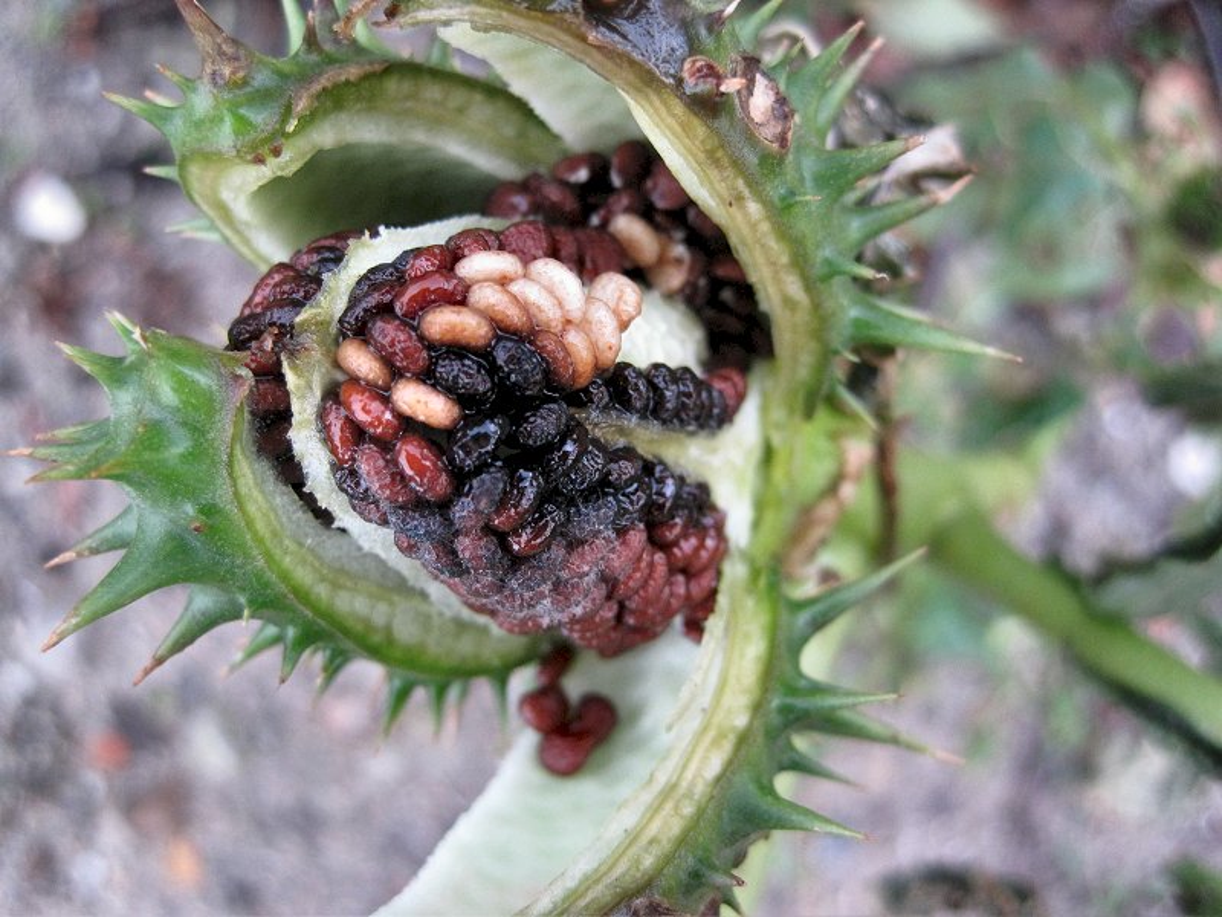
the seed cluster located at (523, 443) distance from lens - 3 inches
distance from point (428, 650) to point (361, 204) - 1 inch
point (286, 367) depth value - 3 inches
